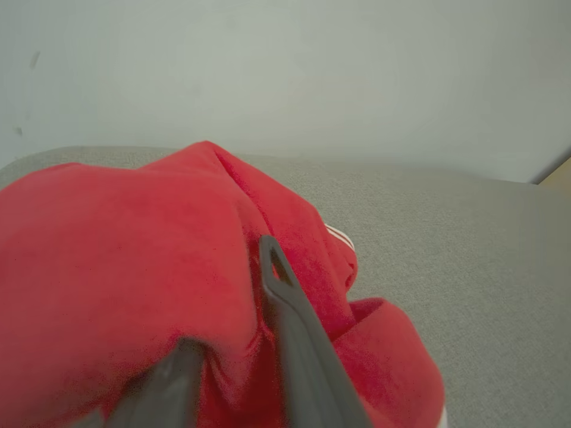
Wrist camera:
Relative to the camera, the spot at pixel [432, 38] sits at a depth of 40.2 cm.
Of the spot at pixel [515, 102] and the spot at pixel [30, 67], the one nearer the lens is the spot at pixel [30, 67].
The distance from the camera to the spot at pixel [458, 230] comes out to 25.8 cm.
As far as I can tell, the spot at pixel [486, 323] is 18.9 cm from the camera.
The camera is separated from the spot at pixel [504, 67] by 46.0 cm.
Seen from the camera, the spot at pixel [492, 167] lies at a depth of 65.7 cm.
From the spot at pixel [458, 230] to the spot at pixel [486, 323] it is 9.0 cm.
